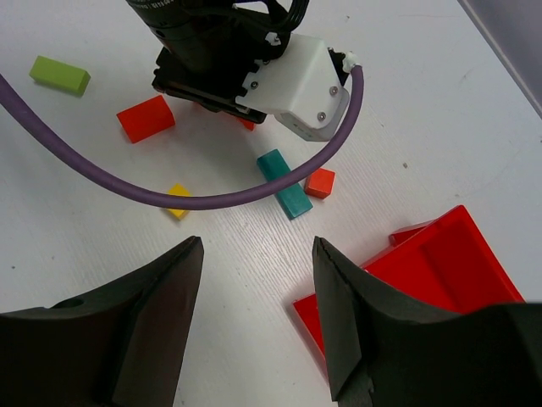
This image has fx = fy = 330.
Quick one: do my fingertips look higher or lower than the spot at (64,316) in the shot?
higher
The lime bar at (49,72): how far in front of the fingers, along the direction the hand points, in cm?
24.0 cm
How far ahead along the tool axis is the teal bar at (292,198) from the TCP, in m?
0.147 m
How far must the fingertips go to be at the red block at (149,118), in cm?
24.2 cm
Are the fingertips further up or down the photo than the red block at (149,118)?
down
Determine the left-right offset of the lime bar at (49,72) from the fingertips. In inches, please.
8.9 in left
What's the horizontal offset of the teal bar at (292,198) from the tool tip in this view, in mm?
28 mm right
